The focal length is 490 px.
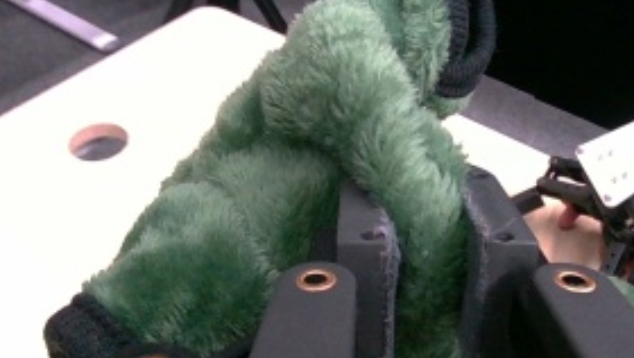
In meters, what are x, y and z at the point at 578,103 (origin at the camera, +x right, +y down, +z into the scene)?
(0.554, -0.161, 0.984)

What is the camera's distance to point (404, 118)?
0.089m

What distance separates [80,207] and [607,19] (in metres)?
0.906

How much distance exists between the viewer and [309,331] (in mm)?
62

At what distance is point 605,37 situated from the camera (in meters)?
0.872

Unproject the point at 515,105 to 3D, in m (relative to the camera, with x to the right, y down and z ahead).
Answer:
(0.658, -0.245, 1.566)

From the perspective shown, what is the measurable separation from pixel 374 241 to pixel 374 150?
0.058 feet

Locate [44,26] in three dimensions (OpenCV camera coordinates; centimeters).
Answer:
(-89.6, -50.7, 172.1)

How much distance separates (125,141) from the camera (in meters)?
0.475

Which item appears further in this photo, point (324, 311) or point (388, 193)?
point (388, 193)

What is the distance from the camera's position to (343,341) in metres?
0.060

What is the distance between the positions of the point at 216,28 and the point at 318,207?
0.535 m

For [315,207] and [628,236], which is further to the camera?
[628,236]

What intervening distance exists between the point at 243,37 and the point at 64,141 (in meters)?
0.232

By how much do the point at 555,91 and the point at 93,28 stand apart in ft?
4.737

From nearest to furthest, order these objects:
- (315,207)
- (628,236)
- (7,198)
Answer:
1. (315,207)
2. (628,236)
3. (7,198)

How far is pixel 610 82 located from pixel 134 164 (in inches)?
35.37

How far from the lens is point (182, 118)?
48.7 centimetres

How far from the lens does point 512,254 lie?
7.6 cm

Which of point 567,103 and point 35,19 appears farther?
point 35,19

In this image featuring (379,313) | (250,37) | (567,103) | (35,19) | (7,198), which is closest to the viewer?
(379,313)

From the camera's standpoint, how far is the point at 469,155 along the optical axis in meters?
0.493

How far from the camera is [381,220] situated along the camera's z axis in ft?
0.281
